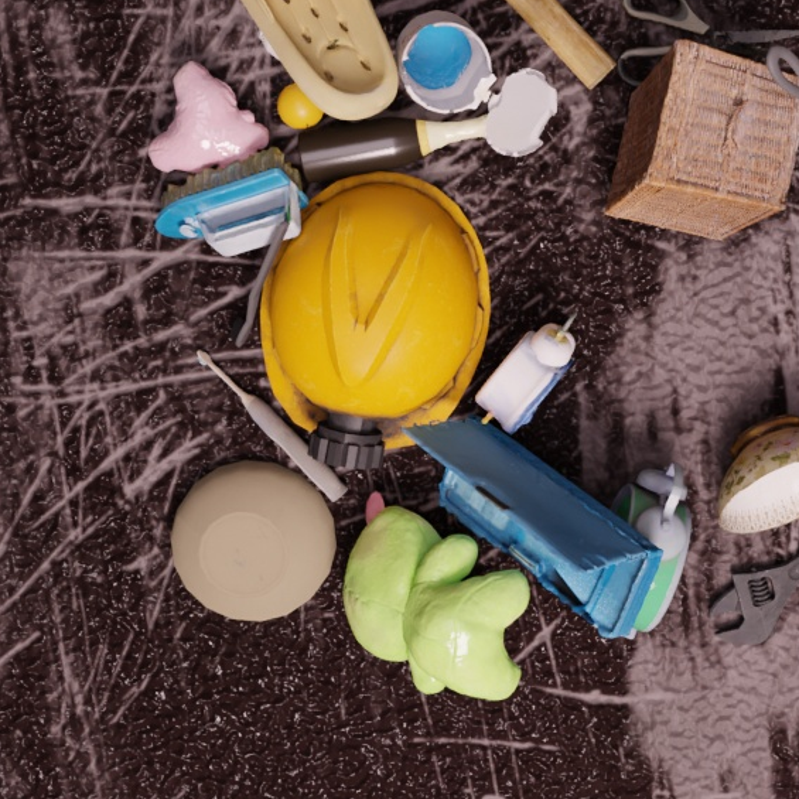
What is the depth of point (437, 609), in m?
1.09
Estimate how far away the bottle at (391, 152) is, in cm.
113.6
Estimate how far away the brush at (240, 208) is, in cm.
112.0
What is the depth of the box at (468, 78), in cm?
108.6
